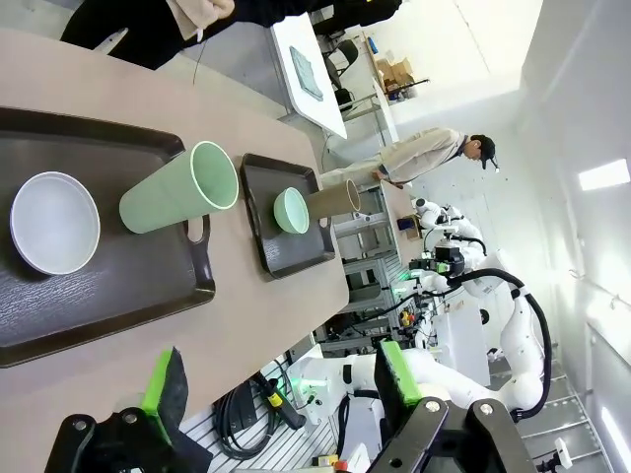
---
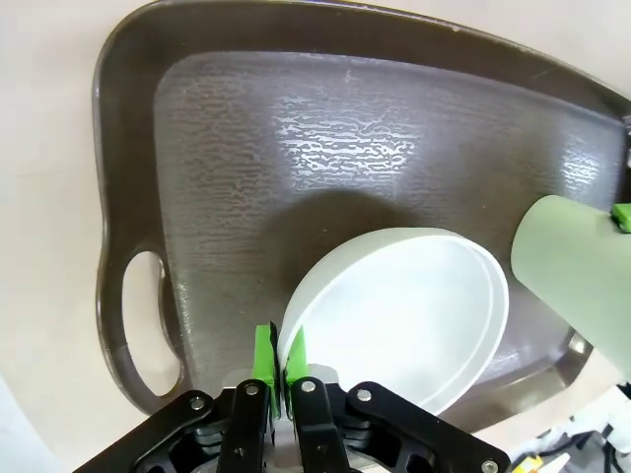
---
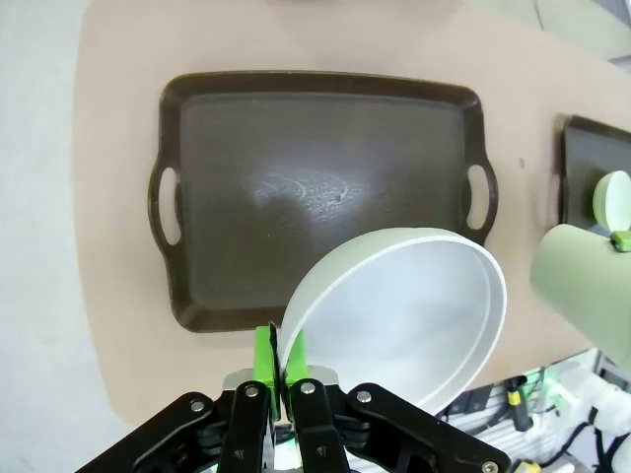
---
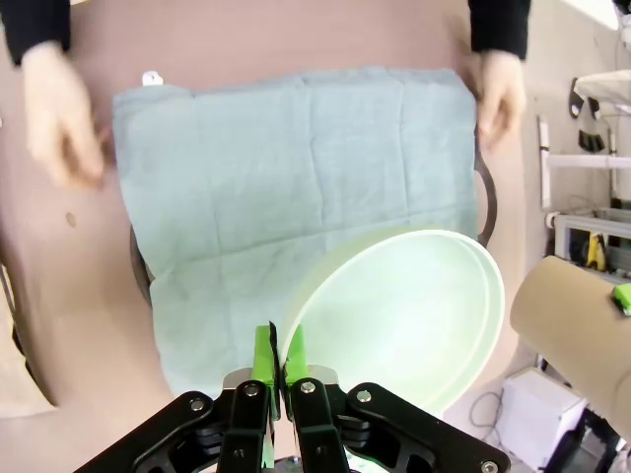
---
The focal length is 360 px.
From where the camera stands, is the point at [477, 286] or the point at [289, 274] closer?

the point at [477, 286]

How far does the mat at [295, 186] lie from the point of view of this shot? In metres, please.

0.365 m

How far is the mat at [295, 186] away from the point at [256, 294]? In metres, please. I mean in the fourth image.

0.121 m

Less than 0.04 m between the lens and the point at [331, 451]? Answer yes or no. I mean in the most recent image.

no

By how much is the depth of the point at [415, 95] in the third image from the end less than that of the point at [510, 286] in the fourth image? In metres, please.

0.333 m

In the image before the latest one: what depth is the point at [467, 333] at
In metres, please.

0.177 m

